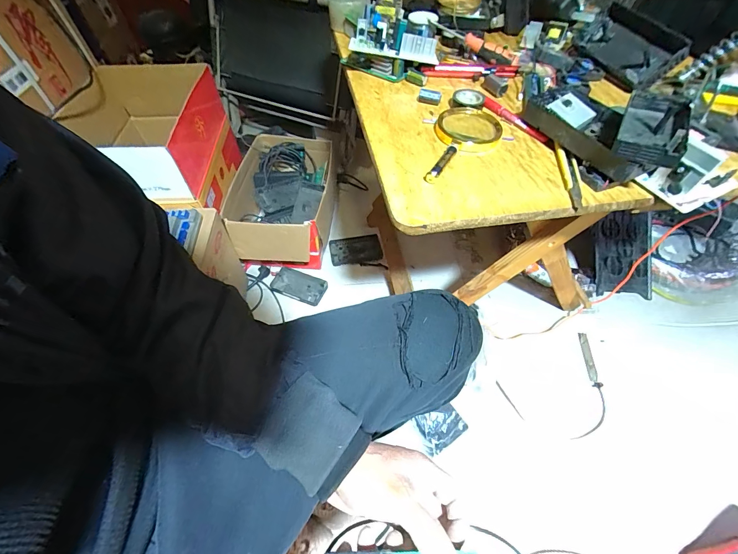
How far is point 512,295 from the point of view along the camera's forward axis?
0.978m

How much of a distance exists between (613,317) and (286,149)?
1062 millimetres

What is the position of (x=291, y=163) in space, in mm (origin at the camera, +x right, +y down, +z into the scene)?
(-247, -361, 1071)

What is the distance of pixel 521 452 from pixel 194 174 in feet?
3.209

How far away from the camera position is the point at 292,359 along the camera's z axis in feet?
1.109

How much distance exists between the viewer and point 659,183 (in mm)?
407

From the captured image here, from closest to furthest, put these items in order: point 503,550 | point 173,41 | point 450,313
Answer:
point 450,313
point 503,550
point 173,41

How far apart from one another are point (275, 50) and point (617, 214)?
113.8cm

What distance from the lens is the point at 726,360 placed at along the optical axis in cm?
85.2

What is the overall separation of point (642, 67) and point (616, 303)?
0.613 m

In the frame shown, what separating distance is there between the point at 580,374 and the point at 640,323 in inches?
10.45

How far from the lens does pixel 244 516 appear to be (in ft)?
1.012

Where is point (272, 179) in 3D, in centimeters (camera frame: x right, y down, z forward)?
(-29.6, -30.2, 104.1)

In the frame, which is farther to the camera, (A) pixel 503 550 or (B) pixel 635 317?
(B) pixel 635 317

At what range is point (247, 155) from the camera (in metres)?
1.044

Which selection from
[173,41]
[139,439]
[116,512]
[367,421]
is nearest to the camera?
[116,512]

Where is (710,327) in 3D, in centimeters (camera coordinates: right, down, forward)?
(90.9, 13.4, 89.9)

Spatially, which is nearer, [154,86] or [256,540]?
[256,540]

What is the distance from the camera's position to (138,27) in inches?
48.38

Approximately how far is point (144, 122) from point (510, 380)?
120.2cm

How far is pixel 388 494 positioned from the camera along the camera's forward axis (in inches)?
10.76

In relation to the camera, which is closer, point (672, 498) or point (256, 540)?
point (256, 540)

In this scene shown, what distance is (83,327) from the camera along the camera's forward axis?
245 mm
